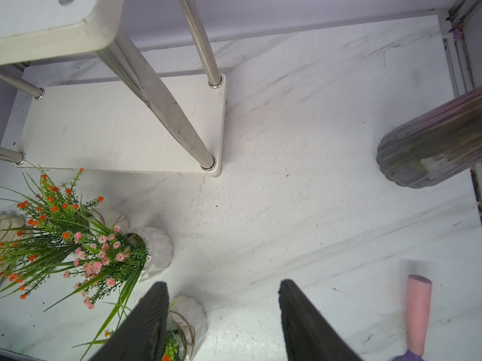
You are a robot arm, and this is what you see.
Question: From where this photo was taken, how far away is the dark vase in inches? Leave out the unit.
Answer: 10

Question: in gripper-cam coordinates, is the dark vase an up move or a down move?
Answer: up

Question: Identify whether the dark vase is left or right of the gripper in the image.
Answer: right

